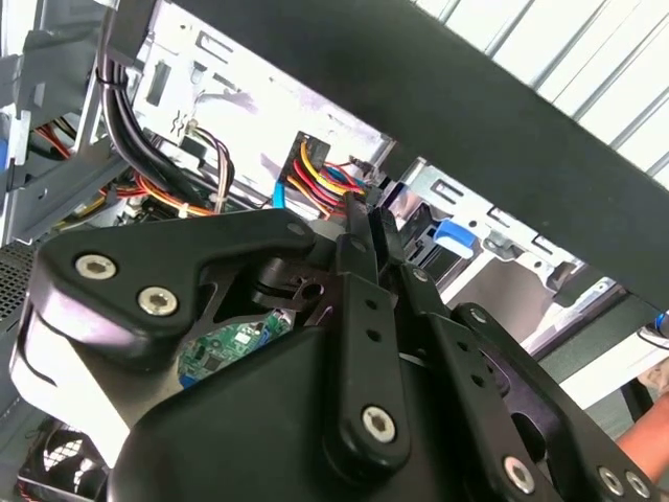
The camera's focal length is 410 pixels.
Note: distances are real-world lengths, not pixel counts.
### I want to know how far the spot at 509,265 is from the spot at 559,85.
0.135 m

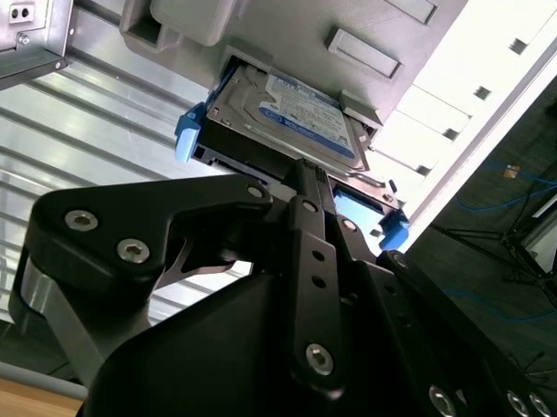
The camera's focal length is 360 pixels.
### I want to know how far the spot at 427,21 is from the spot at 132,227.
0.261 m

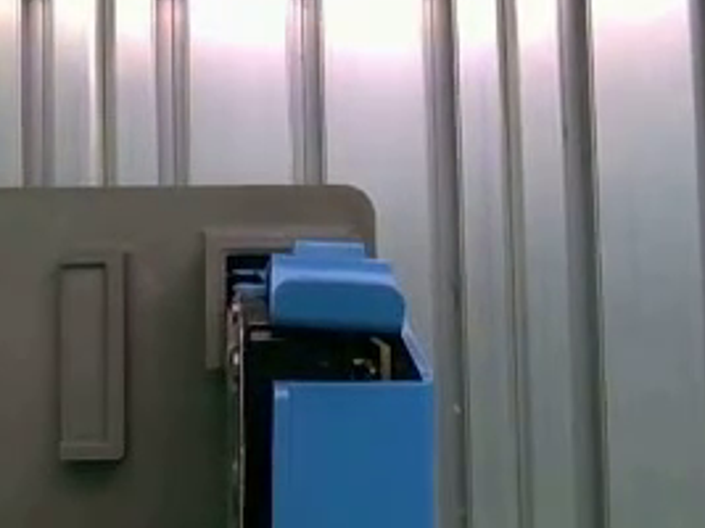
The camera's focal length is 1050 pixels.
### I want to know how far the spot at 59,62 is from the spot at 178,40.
0.036 m

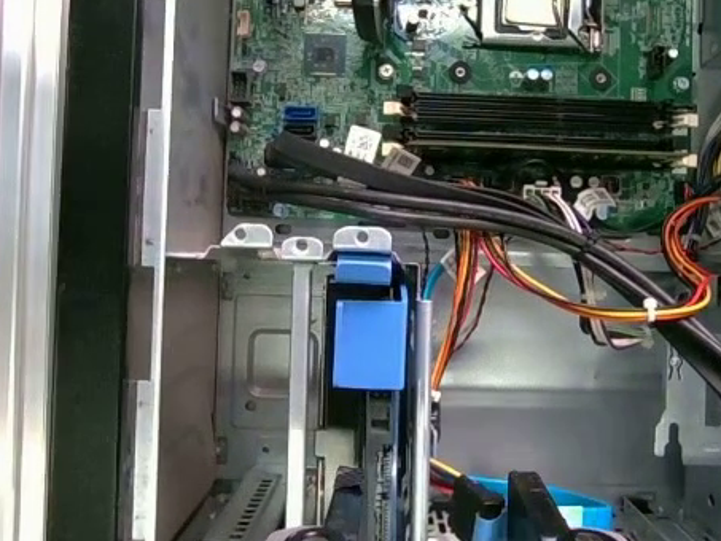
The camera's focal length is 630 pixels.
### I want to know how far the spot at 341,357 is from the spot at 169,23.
0.108 m

